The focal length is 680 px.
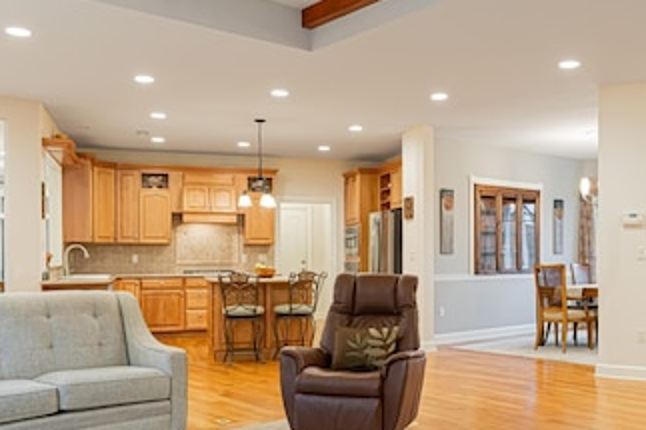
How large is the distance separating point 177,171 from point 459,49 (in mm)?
6059

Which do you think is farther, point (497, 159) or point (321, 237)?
point (321, 237)

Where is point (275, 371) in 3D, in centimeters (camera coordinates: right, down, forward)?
(-45, 152, 654)

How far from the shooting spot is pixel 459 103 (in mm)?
7006

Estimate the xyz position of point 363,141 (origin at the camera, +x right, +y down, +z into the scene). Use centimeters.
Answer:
(57, -98, 933)

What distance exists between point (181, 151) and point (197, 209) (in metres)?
0.94

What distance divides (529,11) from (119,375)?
330cm

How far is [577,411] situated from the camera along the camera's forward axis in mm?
4580

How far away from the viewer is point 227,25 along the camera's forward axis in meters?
4.92

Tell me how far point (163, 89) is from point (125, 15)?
2.08m

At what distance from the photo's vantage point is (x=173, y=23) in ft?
15.6

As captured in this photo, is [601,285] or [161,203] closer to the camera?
[601,285]

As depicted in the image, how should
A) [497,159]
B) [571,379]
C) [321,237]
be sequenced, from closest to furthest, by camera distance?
[571,379] → [497,159] → [321,237]

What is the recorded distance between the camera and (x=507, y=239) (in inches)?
370

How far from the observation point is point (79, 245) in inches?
389

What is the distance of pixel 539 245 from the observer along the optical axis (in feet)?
32.2

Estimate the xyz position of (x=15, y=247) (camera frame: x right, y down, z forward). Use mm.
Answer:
(-2861, 327, 6717)

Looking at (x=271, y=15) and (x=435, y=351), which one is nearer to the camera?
(x=271, y=15)

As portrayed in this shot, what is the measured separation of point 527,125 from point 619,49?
2984 mm

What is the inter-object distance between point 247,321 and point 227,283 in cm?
49

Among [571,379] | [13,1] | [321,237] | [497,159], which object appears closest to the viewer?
[13,1]

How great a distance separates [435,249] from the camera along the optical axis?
8309 millimetres

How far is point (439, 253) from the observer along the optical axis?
842cm
